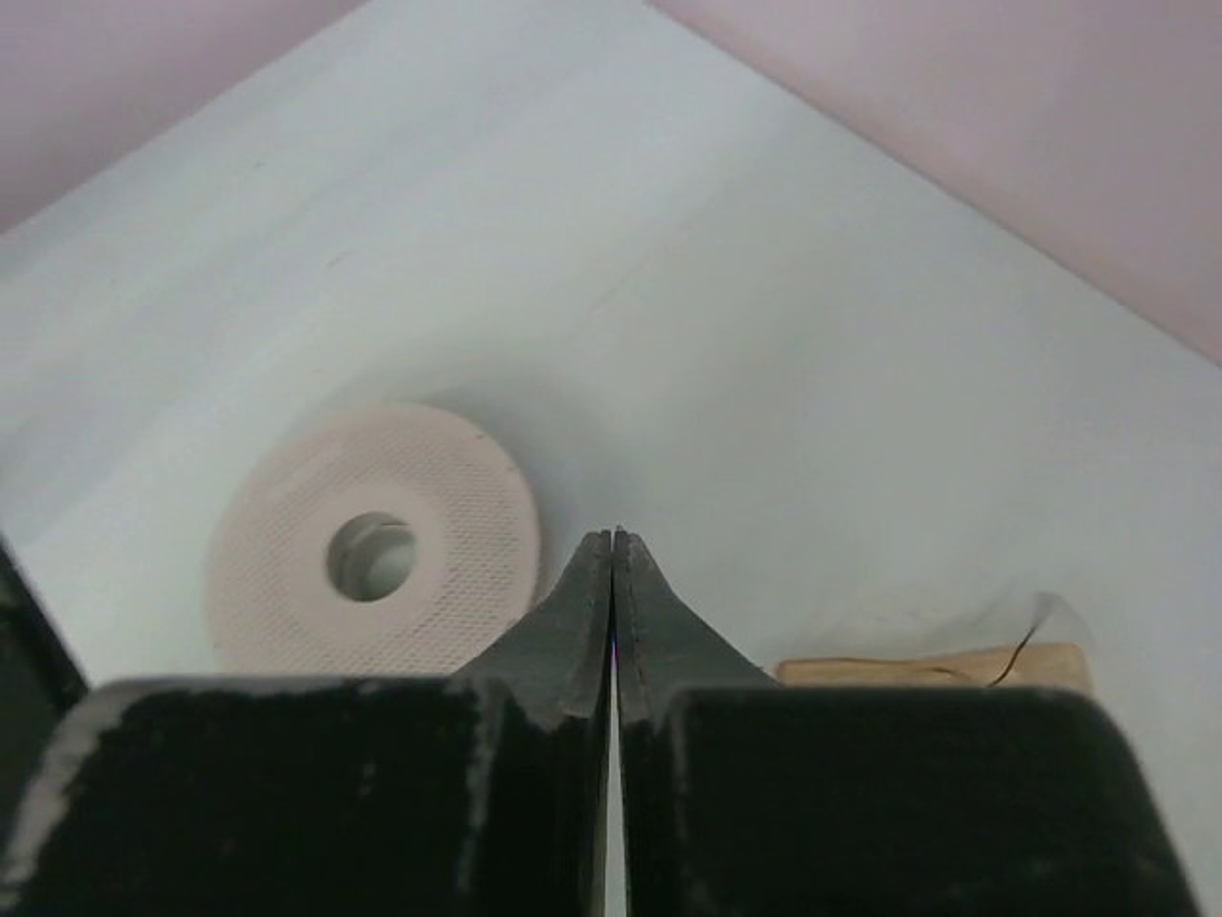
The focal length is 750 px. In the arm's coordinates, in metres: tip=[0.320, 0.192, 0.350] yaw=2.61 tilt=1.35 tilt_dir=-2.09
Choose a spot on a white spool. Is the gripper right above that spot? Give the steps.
White spool: pixel (375, 549)
Spot straight below the gripper: (647, 740)
Error right in the picture ≈ -0.170 m
Error up in the picture ≈ 0.112 m
Picture right, in the arm's axes = (cos(yaw), sin(yaw)) = (cos(2.61), sin(2.61)) = (-0.862, 0.507)
Picture up, in the arm's axes = (-sin(yaw), cos(yaw)) = (-0.507, -0.862)
Move = error right × picture right + error up × picture up = -0.170 × (-0.862, 0.507) + 0.112 × (-0.507, -0.862) = (0.090, -0.183) m
Target = tip + move = (0.320, 0.192) + (0.090, -0.183) = (0.410, 0.009) m
Length of the move = √(0.090² + (-0.183)²) = 0.204 m
Lined up (within 0.02 m)? 0.204 ≥ 0.02, so no
